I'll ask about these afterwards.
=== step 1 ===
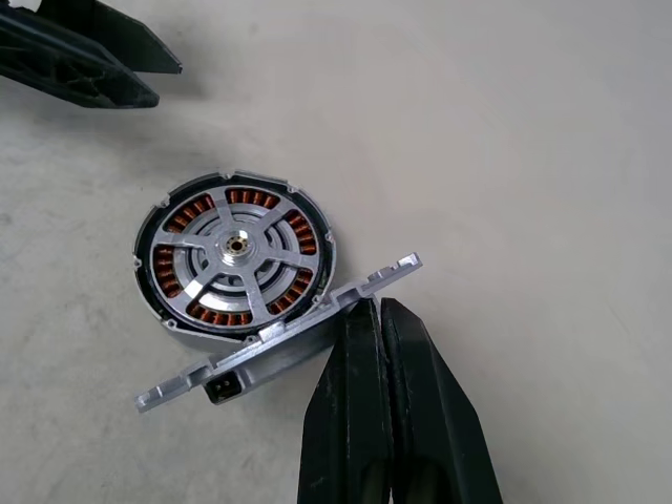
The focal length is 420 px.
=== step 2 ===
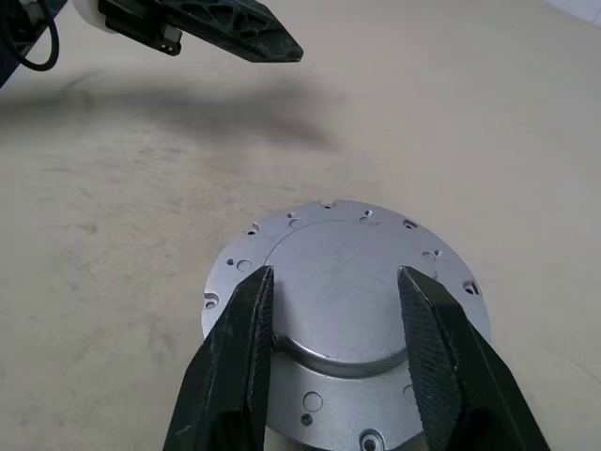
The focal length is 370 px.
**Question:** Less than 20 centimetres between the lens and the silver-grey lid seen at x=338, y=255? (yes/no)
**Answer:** Yes.

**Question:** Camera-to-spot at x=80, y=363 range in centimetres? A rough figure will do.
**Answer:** 12 centimetres.

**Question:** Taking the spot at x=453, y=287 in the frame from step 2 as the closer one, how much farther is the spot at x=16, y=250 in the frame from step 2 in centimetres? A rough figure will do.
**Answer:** 5 centimetres.

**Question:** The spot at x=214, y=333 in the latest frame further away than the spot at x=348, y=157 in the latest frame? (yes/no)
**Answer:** No.

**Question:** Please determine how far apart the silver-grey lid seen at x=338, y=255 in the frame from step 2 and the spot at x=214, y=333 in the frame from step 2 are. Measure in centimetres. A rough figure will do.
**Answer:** 5 centimetres.

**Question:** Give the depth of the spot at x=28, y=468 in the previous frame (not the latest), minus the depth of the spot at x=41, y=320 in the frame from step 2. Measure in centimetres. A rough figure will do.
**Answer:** 2 centimetres.

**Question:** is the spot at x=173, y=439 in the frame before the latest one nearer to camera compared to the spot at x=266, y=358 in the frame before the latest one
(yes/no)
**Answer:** No.

